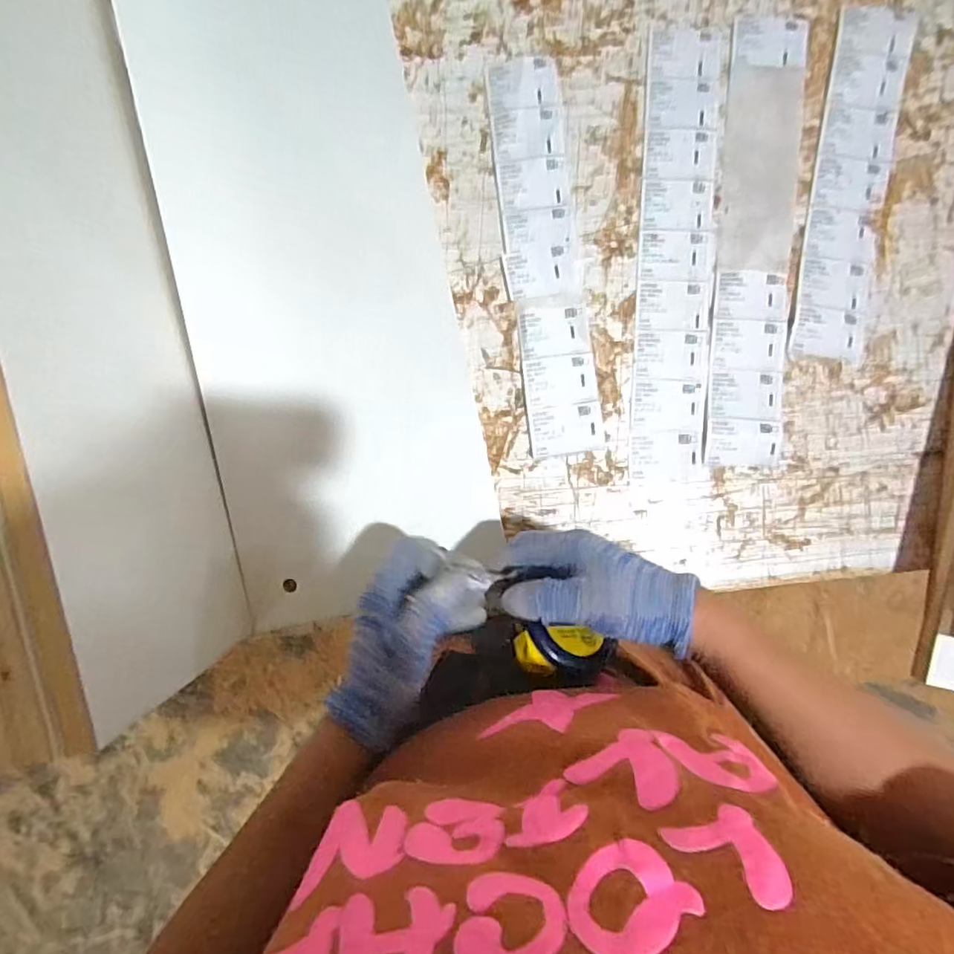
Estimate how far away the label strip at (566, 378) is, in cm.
47.1
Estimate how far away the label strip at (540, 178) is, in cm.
46.8
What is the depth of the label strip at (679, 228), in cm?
47.0
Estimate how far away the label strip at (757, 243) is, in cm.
46.7
